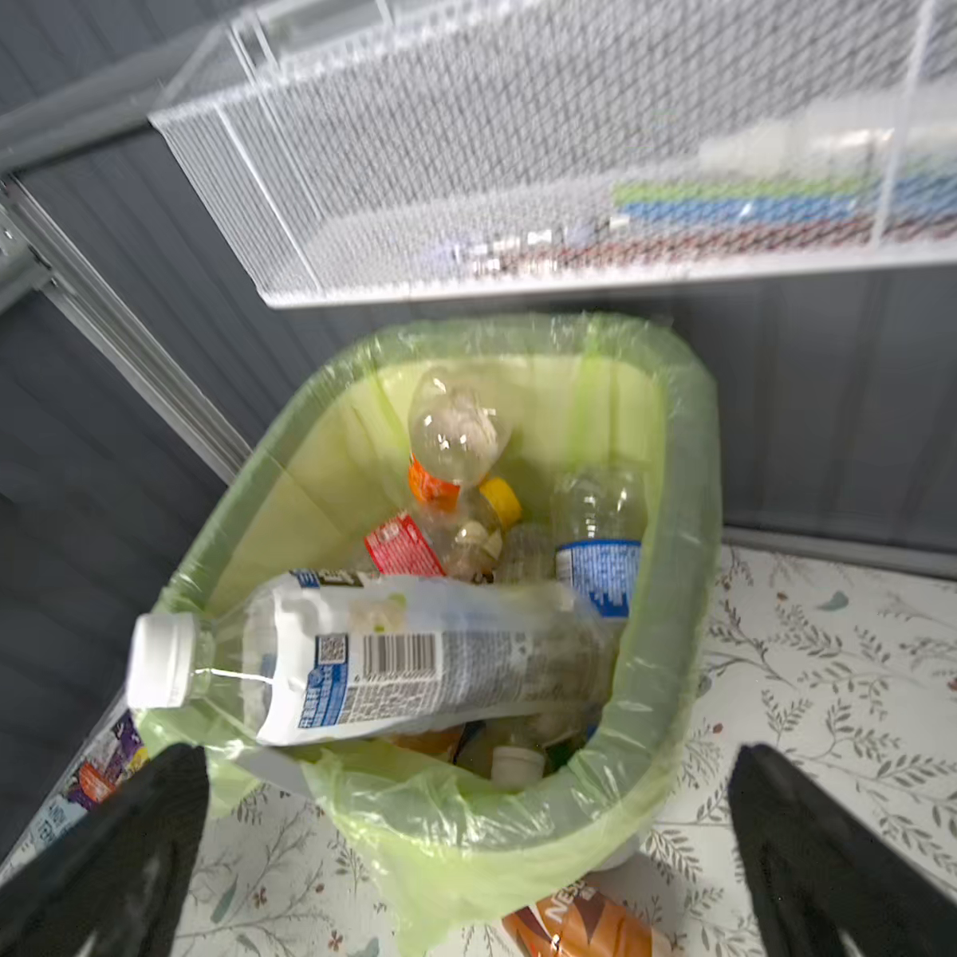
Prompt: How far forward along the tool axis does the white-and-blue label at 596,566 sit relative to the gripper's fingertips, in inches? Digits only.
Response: 7.5

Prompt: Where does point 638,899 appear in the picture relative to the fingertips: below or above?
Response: Below.

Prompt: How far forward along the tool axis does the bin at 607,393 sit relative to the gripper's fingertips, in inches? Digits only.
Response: 9.3

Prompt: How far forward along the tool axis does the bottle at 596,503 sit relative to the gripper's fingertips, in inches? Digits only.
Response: 9.3

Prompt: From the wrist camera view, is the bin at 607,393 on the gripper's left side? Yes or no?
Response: No.

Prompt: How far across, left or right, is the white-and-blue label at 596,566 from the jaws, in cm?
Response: right by 7.6

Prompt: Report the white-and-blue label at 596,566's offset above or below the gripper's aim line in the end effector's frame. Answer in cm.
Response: down by 10.1

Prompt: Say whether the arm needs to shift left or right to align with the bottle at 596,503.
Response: right

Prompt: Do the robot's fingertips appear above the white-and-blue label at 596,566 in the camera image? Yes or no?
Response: No.

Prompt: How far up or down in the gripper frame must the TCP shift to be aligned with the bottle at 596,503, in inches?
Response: down by 3.5

